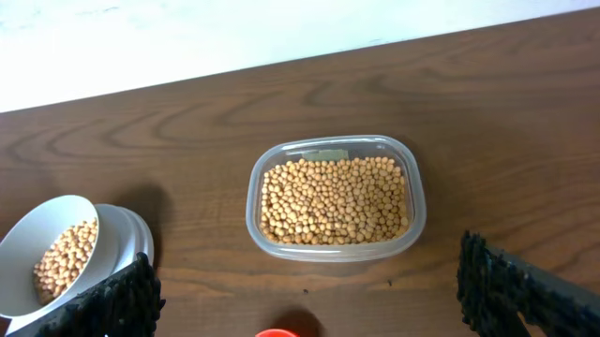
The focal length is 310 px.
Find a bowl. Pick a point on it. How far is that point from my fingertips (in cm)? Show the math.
Where the fingertips would meet: at (296, 278), depth ~ 9.5 cm
Bowl: at (349, 146), depth ~ 30.8 cm
Ahead = object depth - fingertip depth = 30.8 - 9.5 = 21.3 cm
Right of the fingertips ~ 5.3 cm
Down from the fingertips ~ -5.6 cm
Total distance = sqrt(ahead**2 + right**2 + down**2) = sqrt(21.3**2 + 5.3**2 + (-5.6)**2) = 22.7 cm
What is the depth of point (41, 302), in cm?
30.6
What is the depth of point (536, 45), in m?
0.42
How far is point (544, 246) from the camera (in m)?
0.29
